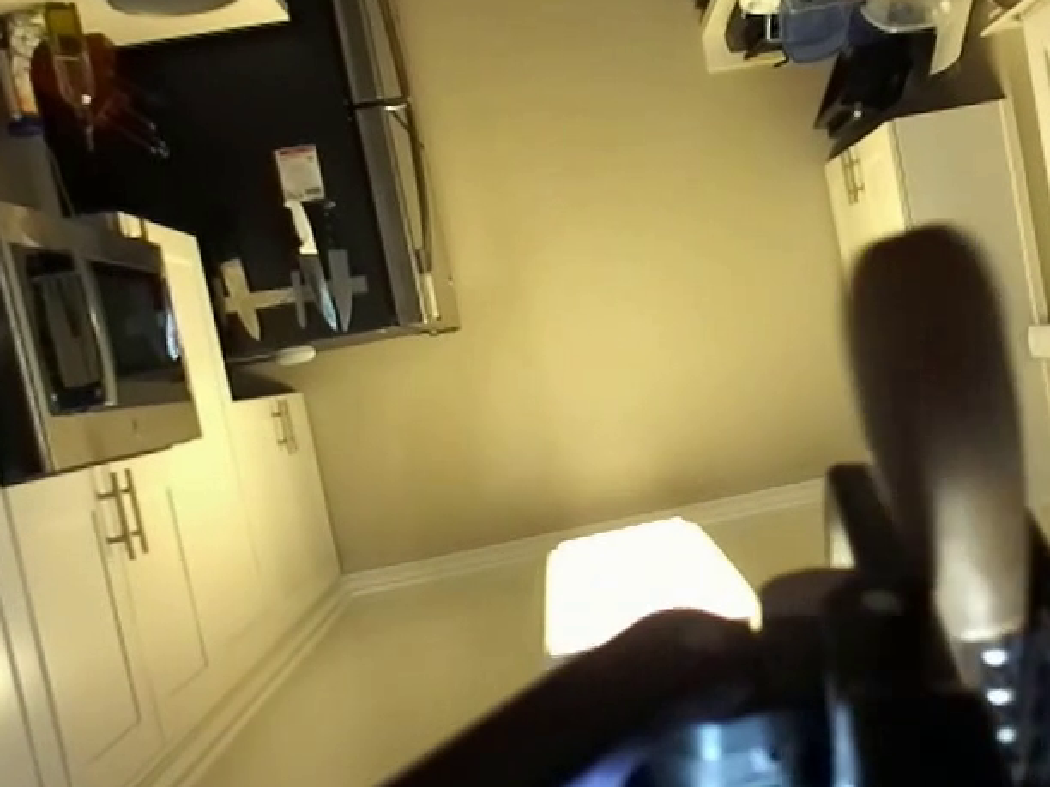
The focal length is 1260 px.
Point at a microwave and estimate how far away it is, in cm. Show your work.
Pixel: (55, 276)
Endpoints: (47, 214), (100, 462)
Size in the image = √((100 - 47)² + (462 - 214)²) = 254 px
Physical size ≈ 39.9 cm
Distance from the camera = focal length · physical size / size in the image = 1260 · 39.9 / 254 = 197.9 cm
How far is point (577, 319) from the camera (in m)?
3.95
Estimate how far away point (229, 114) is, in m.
3.03
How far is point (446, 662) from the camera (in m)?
2.94
